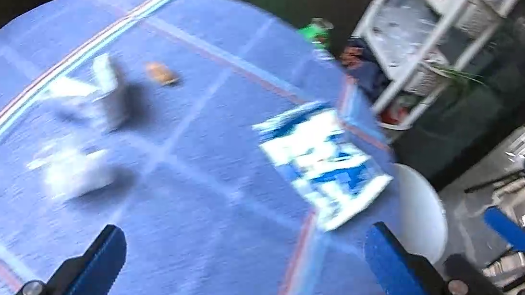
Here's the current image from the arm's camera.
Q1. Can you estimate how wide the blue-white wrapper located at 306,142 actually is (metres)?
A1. 0.073m.

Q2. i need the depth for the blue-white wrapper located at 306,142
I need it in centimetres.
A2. 28.4cm.

